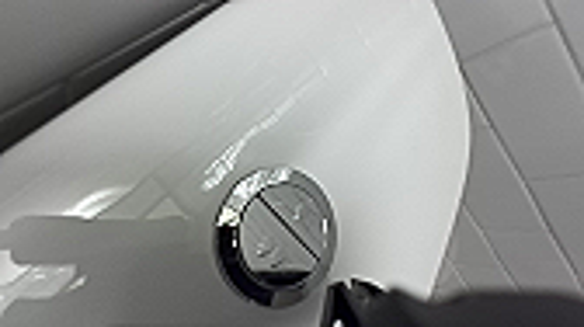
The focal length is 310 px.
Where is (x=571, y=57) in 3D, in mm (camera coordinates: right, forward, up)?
(228, 249, 92)

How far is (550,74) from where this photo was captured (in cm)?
26.4

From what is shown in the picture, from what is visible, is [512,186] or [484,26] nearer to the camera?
[484,26]

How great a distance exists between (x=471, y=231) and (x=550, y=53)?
0.829 feet

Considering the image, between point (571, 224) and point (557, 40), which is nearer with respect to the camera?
point (557, 40)

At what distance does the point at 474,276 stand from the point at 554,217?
0.599ft

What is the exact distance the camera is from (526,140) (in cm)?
30.8

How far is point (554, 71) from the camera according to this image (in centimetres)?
26.1

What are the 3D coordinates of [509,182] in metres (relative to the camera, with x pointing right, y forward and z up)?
(0.248, 0.347, -0.012)

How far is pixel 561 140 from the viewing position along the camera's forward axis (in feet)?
0.949

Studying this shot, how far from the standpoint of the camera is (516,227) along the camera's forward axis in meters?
0.380

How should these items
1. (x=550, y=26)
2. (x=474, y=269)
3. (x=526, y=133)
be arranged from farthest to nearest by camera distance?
(x=474, y=269)
(x=526, y=133)
(x=550, y=26)

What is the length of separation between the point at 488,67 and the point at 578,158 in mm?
119

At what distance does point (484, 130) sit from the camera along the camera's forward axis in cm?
32.7

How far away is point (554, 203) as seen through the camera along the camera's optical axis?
33.0 centimetres

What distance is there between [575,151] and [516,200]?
85mm

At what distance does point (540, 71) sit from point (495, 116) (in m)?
0.056

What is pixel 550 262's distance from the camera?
381 millimetres

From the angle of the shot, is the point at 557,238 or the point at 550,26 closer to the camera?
the point at 550,26

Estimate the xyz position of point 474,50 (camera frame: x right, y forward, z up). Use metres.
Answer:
(0.174, 0.288, 0.113)

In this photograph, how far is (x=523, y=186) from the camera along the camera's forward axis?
340mm

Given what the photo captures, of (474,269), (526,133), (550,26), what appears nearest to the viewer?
(550,26)

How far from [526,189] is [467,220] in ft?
0.313
